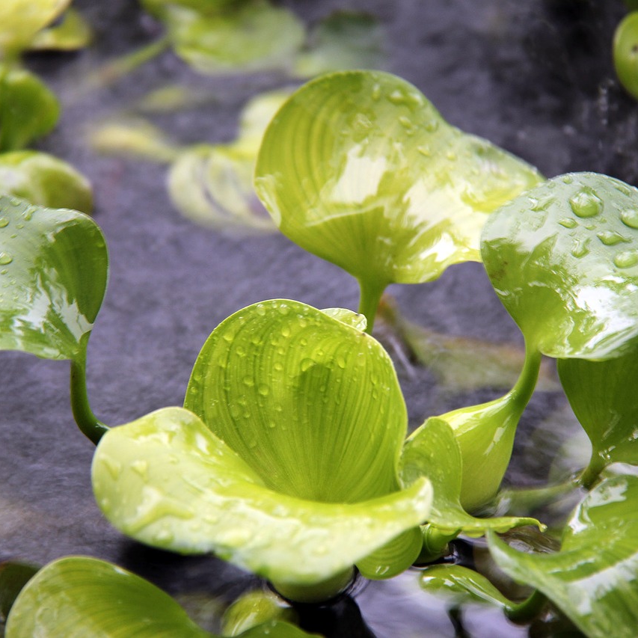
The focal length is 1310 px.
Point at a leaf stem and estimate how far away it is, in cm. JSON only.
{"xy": [81, 399], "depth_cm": 34.8}
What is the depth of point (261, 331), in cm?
31.9
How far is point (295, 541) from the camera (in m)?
0.266
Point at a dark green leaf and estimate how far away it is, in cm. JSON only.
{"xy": [591, 265], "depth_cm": 31.6}
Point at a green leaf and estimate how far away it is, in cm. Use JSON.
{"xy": [236, 505], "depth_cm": 27.8}
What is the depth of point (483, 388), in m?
0.414
